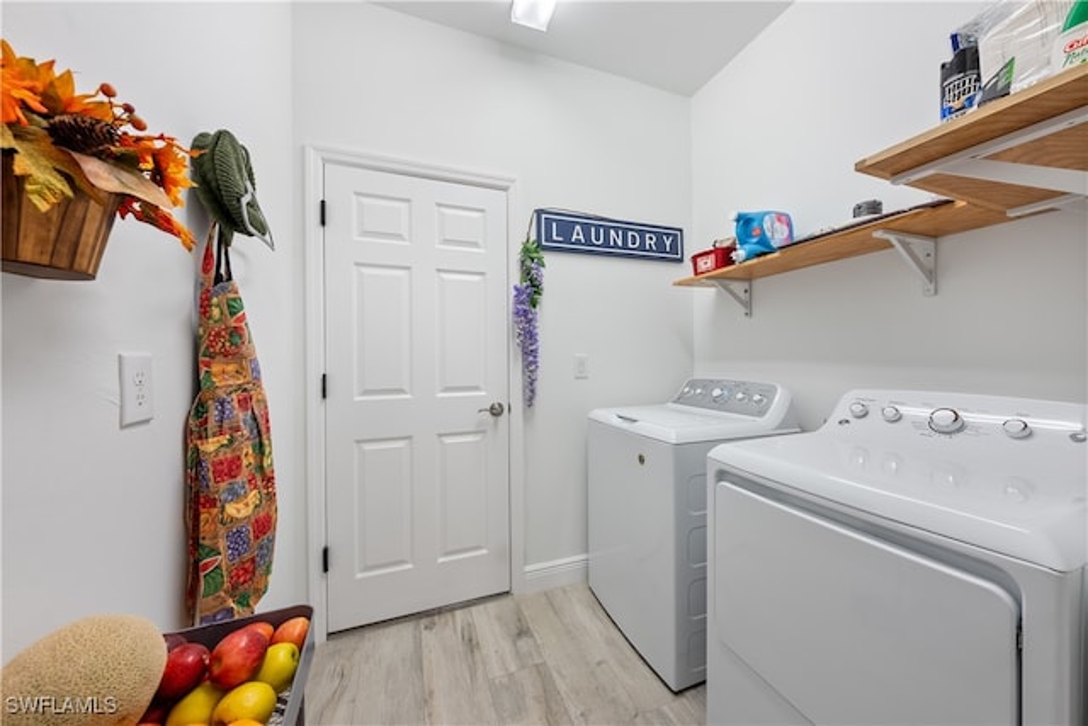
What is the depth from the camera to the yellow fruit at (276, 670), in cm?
58.1
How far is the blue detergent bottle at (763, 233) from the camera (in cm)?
166.6
